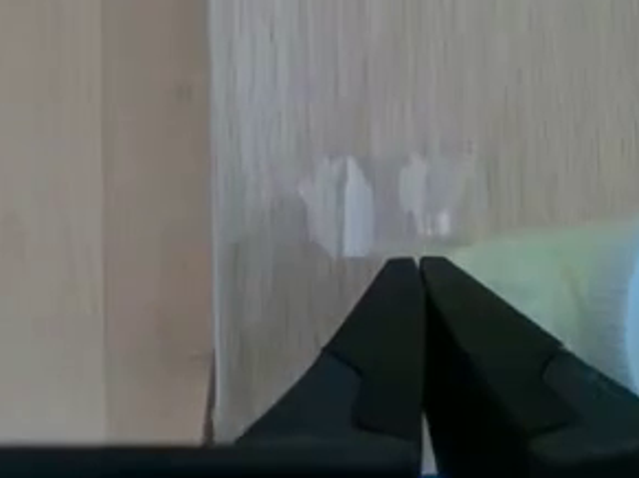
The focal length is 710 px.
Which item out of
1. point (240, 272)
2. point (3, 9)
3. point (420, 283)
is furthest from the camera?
point (3, 9)

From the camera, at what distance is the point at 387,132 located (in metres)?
0.127

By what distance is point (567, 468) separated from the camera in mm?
55

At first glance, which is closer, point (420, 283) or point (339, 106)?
point (420, 283)

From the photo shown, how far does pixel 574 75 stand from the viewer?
0.434 ft

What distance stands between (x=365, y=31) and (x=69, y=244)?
6.74 inches

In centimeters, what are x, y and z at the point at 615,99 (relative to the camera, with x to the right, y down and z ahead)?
(5.7, -2.7, 13.3)

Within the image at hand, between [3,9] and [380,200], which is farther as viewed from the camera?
[3,9]

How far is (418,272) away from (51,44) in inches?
8.32

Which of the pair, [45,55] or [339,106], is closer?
[339,106]

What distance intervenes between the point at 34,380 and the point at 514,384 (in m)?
0.226

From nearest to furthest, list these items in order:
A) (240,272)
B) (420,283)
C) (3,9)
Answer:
(420,283)
(240,272)
(3,9)

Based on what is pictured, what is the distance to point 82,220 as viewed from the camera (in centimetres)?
26.2

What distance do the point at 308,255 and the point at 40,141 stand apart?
173 millimetres

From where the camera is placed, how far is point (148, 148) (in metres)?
0.266

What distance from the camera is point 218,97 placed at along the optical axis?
12.4 cm

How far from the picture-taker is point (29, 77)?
10.25 inches

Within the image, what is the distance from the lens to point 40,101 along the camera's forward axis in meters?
0.261

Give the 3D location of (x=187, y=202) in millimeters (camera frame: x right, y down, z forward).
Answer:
(-49, -14, 267)

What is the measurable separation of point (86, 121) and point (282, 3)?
0.159 metres

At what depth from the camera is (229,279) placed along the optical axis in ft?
0.402

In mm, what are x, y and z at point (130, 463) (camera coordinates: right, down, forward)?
(-9, 11, 35)

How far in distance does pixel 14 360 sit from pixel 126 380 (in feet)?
0.128
